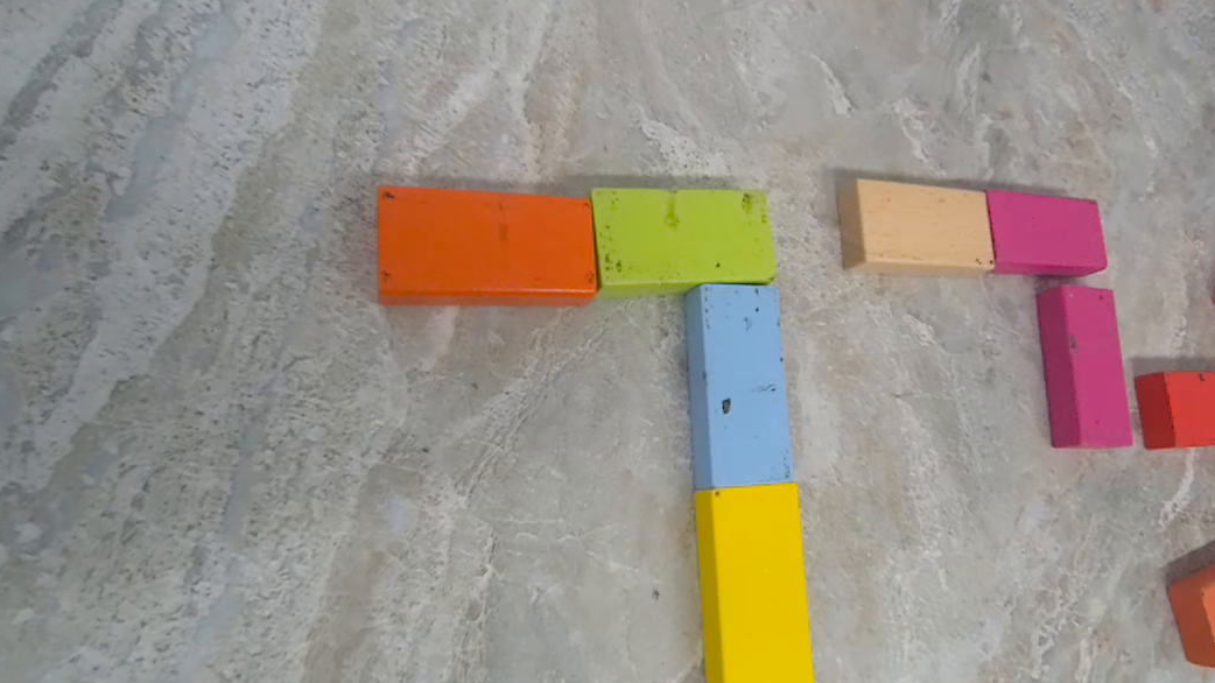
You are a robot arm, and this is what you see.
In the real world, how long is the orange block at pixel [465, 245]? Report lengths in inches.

about 2.3 in

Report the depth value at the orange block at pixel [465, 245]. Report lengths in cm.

about 22.3 cm

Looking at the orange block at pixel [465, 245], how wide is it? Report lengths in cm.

about 3.1 cm

